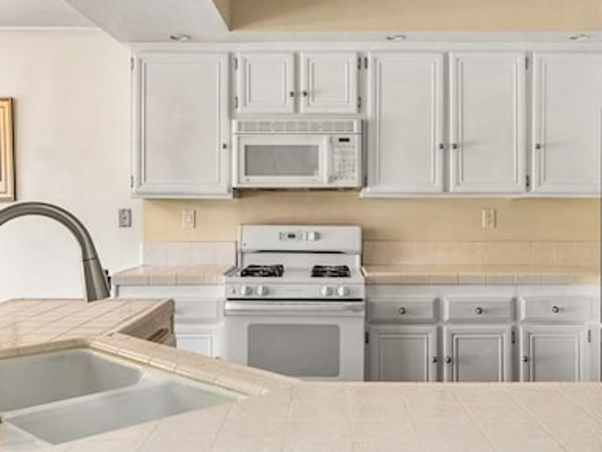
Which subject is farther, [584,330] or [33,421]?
[584,330]

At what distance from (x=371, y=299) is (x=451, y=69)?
134cm

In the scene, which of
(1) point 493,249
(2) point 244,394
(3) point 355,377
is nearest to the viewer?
(2) point 244,394

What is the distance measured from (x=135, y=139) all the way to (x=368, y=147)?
128cm

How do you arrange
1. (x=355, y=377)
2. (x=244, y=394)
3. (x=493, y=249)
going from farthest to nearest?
1. (x=493, y=249)
2. (x=355, y=377)
3. (x=244, y=394)

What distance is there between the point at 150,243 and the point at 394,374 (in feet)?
5.50

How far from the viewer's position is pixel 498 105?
3.45 metres

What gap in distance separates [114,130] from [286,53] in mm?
1278

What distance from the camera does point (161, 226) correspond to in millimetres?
3955

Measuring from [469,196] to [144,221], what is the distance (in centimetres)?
194

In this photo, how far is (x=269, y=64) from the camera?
138 inches

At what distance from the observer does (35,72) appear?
13.4ft

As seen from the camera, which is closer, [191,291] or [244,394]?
[244,394]

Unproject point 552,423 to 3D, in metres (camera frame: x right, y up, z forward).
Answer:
(0.36, -0.28, 0.90)

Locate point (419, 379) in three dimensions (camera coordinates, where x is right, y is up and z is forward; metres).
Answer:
(0.62, -0.79, 3.30)

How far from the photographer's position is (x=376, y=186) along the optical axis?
3521 millimetres

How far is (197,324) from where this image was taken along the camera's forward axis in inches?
133

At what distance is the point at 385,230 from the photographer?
387 cm

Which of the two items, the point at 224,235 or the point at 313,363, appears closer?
the point at 313,363

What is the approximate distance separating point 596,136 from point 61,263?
10.8 feet

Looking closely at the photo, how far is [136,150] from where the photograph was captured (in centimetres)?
357

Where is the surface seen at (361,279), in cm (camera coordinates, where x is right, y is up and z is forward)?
(31, -27, 323)

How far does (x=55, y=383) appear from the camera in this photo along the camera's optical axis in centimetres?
160
